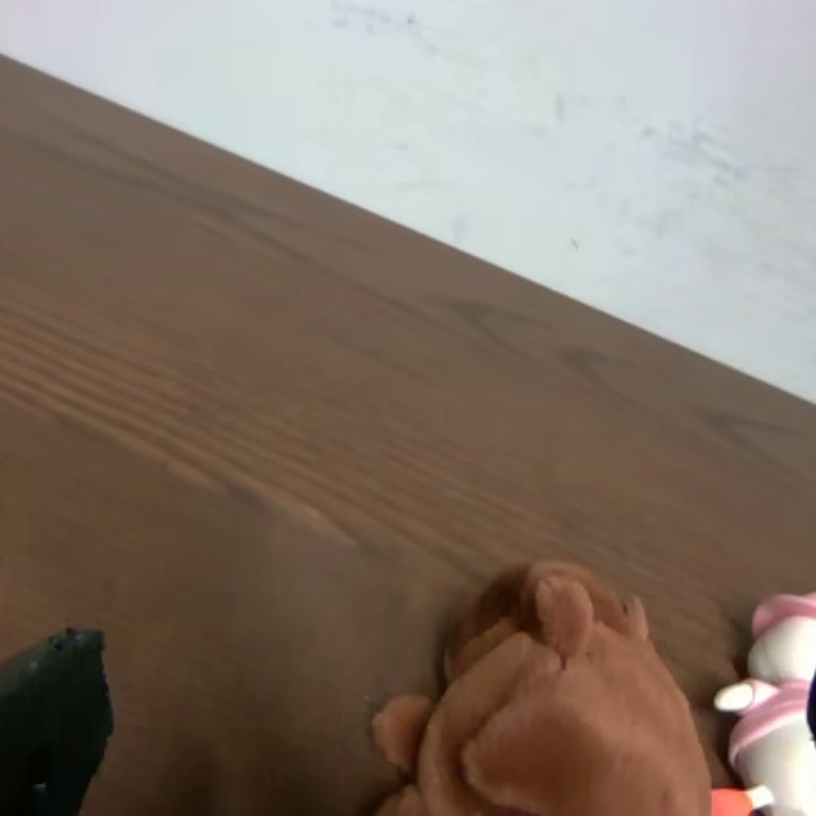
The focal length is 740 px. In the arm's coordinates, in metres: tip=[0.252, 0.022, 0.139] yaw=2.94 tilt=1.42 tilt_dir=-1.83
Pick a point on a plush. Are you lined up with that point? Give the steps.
Plush: at (551, 735)
Spot straight below the gripper: below the image
Gap right in the image ≈ 0.055 m
Gap up in the image ≈ 0.044 m
Image right, in the arm's axes = (cos(yaw), sin(yaw)) = (cos(2.94), sin(2.94)) = (-0.980, 0.200)
Image up, in the arm's axes = (-sin(yaw), cos(yaw)) = (-0.200, -0.980)
Move = gap right × image right + gap up × image up = 0.055 × (-0.980, 0.200) + 0.044 × (-0.200, -0.980) = (-0.063, -0.032) m
Goal = tip + move = (0.252, 0.022) + (-0.063, -0.032) = (0.189, -0.010) m
Length of the move = √((-0.063)² + (-0.032)²) = 0.071 m
Lined up (within 0.02 m)? 0.071 ≥ 0.02, so no
